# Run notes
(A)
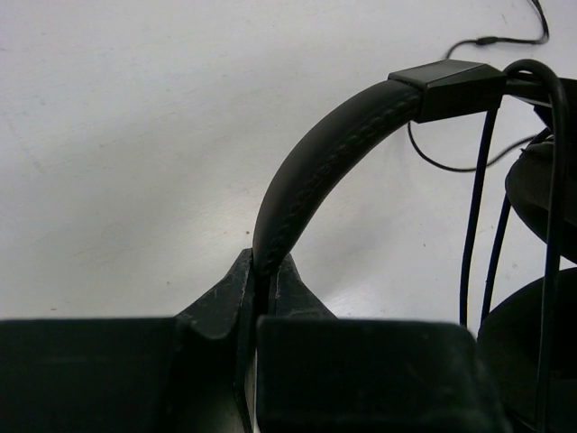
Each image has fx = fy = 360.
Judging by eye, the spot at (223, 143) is 0.34 m from the camera.
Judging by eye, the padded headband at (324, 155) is 0.10 m from the camera.
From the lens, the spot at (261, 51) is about 0.36 m away.
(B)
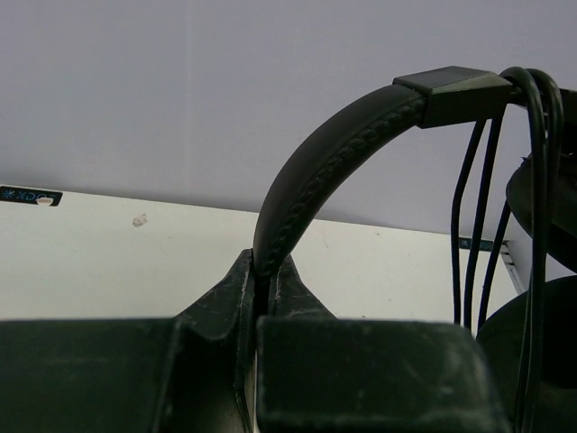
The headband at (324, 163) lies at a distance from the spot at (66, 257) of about 0.65 m.
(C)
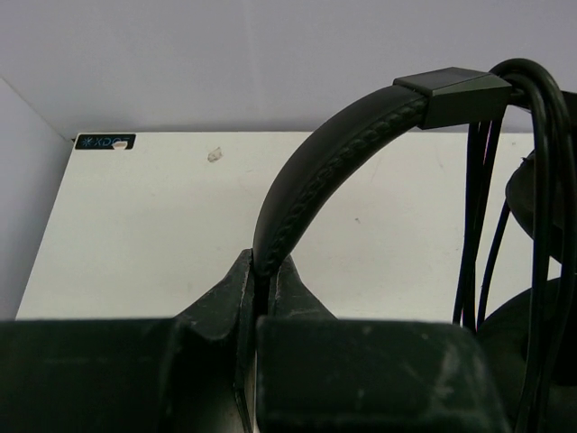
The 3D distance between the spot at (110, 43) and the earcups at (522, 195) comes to 0.54 m.
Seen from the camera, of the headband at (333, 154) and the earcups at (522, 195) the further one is the earcups.
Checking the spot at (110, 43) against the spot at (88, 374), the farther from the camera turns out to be the spot at (110, 43).
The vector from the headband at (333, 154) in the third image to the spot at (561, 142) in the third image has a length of 0.06 m.
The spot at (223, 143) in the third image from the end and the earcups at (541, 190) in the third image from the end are 0.27 m apart.
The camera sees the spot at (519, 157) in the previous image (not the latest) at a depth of 0.65 m.
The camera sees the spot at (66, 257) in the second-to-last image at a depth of 0.61 m.
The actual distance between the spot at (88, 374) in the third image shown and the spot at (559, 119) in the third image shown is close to 0.12 m.
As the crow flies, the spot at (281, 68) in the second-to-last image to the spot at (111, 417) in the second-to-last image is 0.53 m.
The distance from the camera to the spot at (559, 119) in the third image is 0.10 m.
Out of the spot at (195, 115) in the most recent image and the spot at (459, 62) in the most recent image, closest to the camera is the spot at (459, 62) in the most recent image.
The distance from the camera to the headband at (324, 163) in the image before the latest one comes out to 0.10 m.
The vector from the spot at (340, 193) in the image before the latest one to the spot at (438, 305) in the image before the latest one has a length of 0.31 m.
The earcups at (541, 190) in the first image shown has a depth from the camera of 0.12 m.
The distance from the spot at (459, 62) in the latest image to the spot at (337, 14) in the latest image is 0.19 m.
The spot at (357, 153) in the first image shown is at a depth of 0.10 m.
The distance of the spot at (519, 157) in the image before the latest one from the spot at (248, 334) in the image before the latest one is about 0.73 m.
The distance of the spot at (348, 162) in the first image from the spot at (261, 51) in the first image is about 0.30 m.
